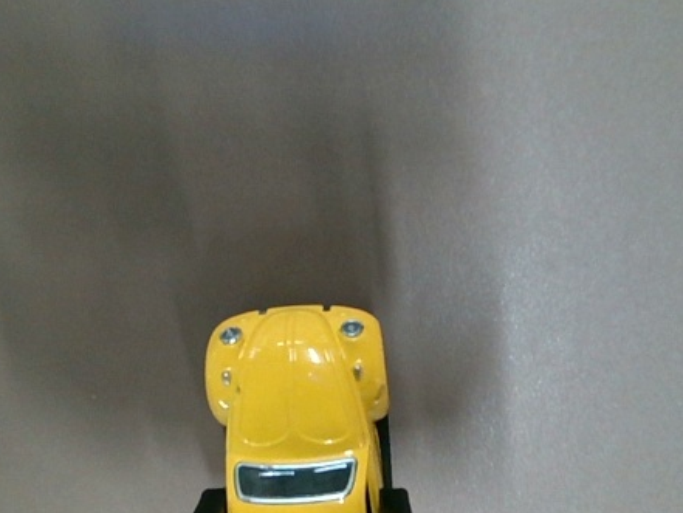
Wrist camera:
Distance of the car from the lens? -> 5.0 inches.
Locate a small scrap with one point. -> Small scrap not visible.
